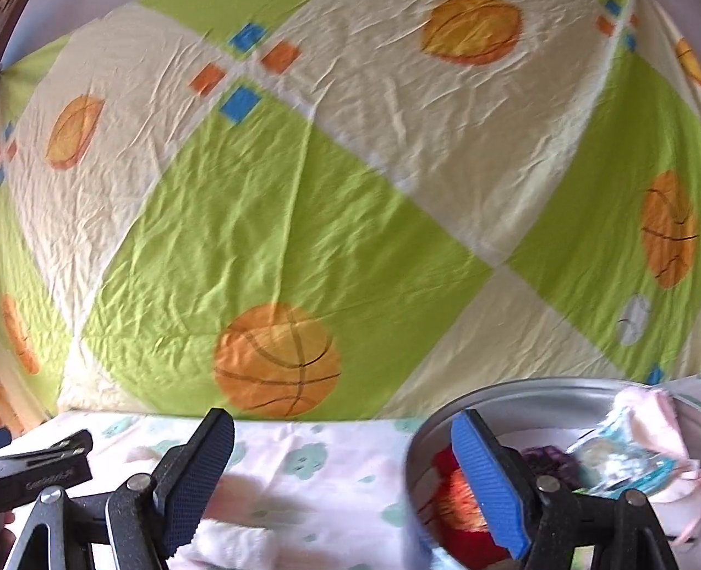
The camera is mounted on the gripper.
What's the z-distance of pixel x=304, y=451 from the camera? ~32.8 cm
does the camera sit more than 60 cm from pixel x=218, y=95 no
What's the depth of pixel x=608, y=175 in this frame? ~31.6 cm
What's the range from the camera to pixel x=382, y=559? ~17.0 cm
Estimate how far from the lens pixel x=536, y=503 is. ~6.0 cm
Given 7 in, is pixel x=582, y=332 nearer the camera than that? no
